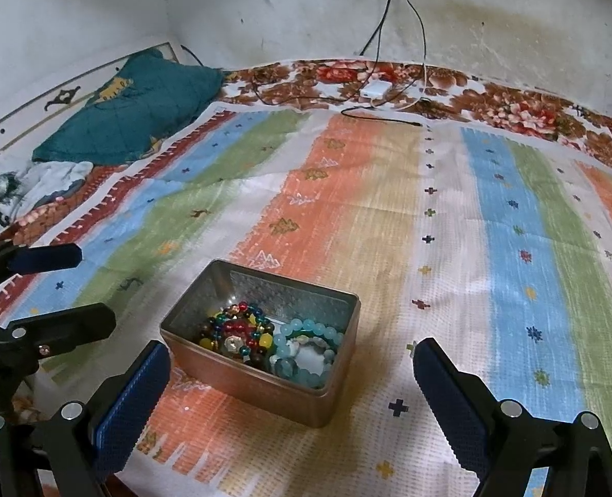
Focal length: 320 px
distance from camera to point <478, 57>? 31.9 in
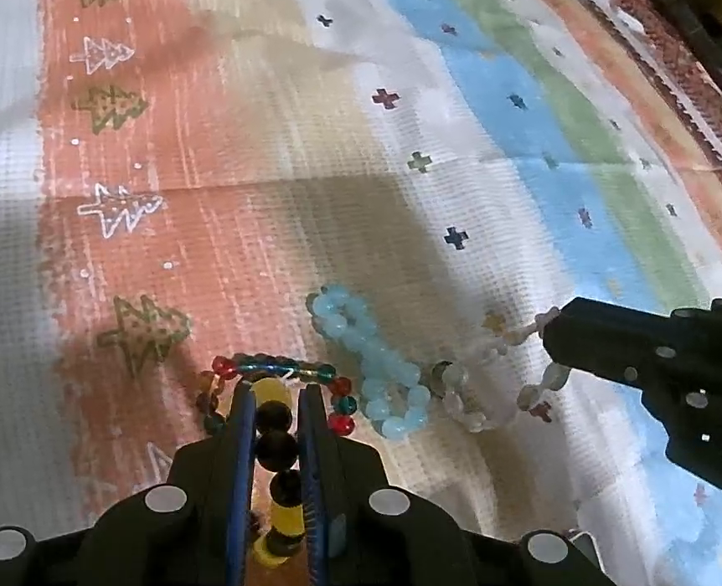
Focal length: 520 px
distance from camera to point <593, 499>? 10.4 in
